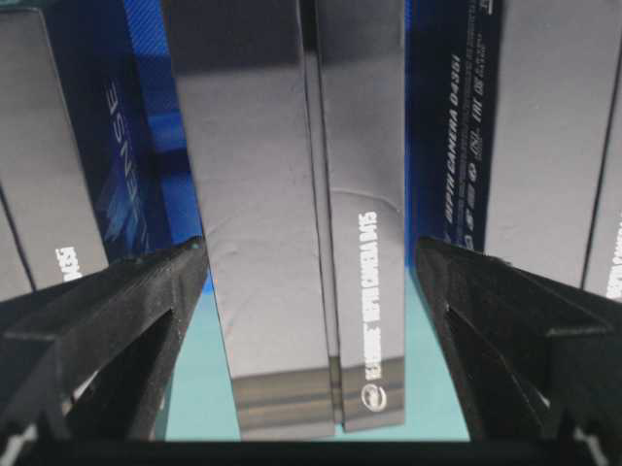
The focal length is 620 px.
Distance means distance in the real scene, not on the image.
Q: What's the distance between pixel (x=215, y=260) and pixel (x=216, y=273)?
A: 4mm
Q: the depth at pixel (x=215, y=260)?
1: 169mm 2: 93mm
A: 1: 169mm
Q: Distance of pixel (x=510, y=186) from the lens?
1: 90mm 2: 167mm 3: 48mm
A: 2: 167mm
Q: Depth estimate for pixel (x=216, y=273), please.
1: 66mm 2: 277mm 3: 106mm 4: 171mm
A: 4: 171mm
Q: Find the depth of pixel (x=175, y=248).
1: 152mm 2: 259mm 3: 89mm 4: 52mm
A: 1: 152mm
